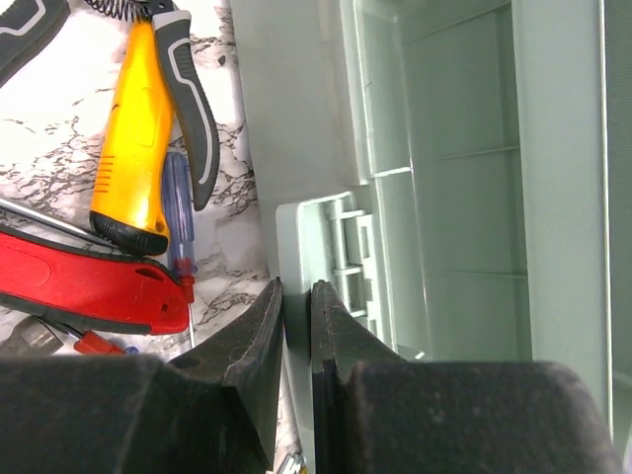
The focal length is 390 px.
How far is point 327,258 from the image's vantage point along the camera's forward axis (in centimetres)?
17.2

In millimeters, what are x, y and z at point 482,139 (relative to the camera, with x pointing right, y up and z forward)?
(114, 71, 267)

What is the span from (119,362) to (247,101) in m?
0.224

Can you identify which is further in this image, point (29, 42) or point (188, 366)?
point (29, 42)

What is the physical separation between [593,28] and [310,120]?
131 mm

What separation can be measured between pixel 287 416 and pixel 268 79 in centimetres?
23.2

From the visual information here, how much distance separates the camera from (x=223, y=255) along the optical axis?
0.250 m

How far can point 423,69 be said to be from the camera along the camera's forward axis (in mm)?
290

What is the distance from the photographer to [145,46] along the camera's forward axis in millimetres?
198

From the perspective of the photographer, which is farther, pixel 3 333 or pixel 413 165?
pixel 413 165

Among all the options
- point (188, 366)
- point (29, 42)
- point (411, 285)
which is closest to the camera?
point (188, 366)

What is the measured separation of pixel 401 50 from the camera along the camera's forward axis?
29.7cm

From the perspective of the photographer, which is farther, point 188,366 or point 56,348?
point 56,348

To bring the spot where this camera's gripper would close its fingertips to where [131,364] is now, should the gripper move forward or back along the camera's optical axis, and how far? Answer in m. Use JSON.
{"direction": "back", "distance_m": 0.116}

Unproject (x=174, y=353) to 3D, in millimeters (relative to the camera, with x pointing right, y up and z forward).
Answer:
(-86, -66, 229)

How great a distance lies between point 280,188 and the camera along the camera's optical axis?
0.718 ft

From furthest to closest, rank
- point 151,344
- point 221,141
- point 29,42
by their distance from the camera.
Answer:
point 221,141
point 151,344
point 29,42

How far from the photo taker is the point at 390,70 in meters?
0.297

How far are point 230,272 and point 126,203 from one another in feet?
0.276

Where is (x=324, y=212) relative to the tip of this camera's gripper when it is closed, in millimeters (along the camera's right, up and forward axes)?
(9, 31, 20)

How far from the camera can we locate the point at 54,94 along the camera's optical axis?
0.186 metres

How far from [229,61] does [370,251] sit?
16.5cm

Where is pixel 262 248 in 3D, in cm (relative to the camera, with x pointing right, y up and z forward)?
(-3.9, -0.5, 27.0)

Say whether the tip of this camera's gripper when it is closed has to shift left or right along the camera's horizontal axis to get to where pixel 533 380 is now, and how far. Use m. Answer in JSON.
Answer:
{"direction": "right", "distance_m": 0.025}

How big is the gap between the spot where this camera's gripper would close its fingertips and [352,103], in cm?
8.1

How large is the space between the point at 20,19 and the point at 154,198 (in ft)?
0.303

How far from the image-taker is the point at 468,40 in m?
0.259
